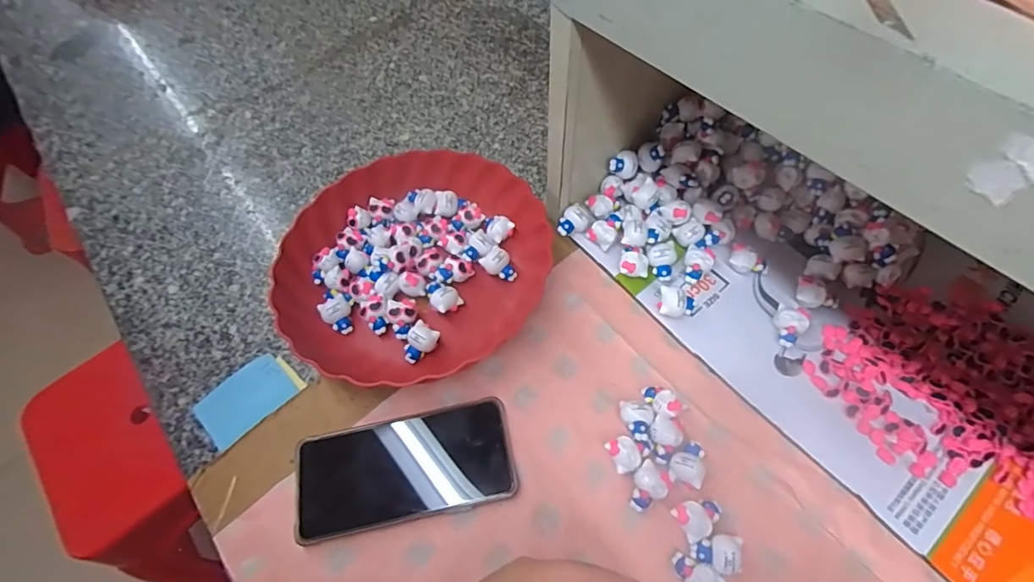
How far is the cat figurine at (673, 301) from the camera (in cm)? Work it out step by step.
Opposite edges: (657, 304), (694, 304)
Actual span across the line of sight ≈ 3.2 cm
Apparent span = 694 - 657 = 37 px
Focal length ≈ 490 px
Depth = focal length × actual span / apparent span = 490 × 3.2 / 37 = 42.4 cm
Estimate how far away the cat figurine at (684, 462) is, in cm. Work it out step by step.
Opposite edges: (692, 440), (692, 487)
Actual span across the line of sight ≈ 3.6 cm
Apparent span = 487 - 440 = 47 px
Depth = focal length × actual span / apparent span = 490 × 3.6 / 47 = 37.5 cm
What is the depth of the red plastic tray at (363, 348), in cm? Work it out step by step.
Opposite edges: (271, 267), (552, 267)
Actual span across the line of sight ≈ 26.4 cm
Apparent span = 552 - 271 = 281 px
Depth = focal length × actual span / apparent span = 490 × 26.4 / 281 = 46.0 cm
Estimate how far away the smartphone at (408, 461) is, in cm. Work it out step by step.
Opposite edges: (297, 494), (510, 445)
Actual span across the line of sight ≈ 17.0 cm
Apparent span = √((510 - 297)² + (494 - 445)²) = 219 px
Depth = focal length × actual span / apparent span = 490 × 17.0 / 219 = 38.0 cm
